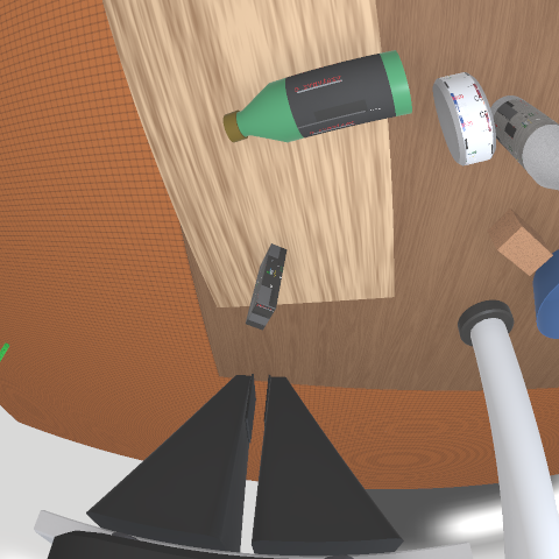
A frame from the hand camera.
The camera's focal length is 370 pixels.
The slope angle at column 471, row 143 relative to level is 11°.
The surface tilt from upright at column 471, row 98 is 47°.
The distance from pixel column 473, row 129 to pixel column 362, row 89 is 9.7 centimeters.
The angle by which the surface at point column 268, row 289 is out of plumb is 0°.
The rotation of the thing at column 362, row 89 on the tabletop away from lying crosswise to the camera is 20°.
